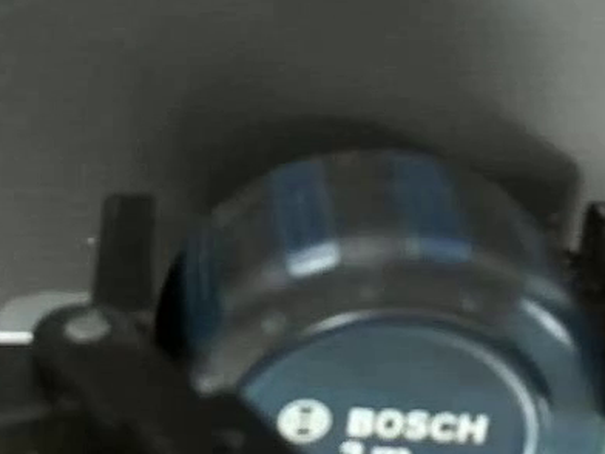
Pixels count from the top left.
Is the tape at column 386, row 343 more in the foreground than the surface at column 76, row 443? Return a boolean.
false
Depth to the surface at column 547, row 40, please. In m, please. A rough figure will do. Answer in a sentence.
From the viewpoint of this photo, the surface at column 547, row 40 is 0.17m away.
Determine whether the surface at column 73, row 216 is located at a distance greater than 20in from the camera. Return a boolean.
false
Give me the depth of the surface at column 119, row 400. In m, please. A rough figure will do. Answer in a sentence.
In camera coordinates, the surface at column 119, row 400 has a depth of 0.10m.
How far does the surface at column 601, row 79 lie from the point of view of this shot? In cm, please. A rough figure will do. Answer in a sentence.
From where the picture was taken, the surface at column 601, row 79 is about 18cm away.
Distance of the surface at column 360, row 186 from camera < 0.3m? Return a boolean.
true
